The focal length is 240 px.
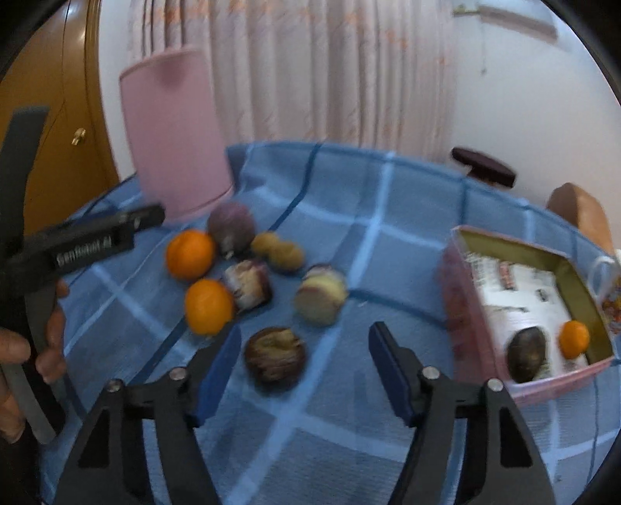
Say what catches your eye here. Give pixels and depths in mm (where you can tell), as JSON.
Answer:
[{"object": "dark fruit", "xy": [526, 356]}, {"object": "blue checked cloth", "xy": [349, 218], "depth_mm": 275}, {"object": "small orange", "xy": [573, 339]}, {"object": "purple fruit", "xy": [232, 225], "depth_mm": 204}, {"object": "pink tin box", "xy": [458, 299], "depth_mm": 150}, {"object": "mug", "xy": [611, 288]}]

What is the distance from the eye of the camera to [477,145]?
1.655 meters

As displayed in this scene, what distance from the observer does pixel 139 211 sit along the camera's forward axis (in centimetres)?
14.0

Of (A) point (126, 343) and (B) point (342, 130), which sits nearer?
(A) point (126, 343)

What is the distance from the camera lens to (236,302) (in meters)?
0.161

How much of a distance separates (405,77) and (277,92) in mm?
1056

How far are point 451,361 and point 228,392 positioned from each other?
0.154 metres

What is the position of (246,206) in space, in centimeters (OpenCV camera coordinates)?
(-5.4, -5.6, 21.7)

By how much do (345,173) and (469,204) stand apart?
0.549 ft

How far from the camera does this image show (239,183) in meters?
0.344

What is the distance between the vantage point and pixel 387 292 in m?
0.184

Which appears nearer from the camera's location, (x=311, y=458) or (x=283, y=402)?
(x=311, y=458)

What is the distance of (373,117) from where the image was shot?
1212 millimetres

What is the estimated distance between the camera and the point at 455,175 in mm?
252

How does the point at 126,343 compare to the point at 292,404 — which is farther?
the point at 126,343

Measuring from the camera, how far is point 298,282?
201mm

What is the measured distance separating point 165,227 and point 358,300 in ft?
0.862

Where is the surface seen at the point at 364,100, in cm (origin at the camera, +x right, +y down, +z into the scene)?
(36.0, -97.7, 111.9)
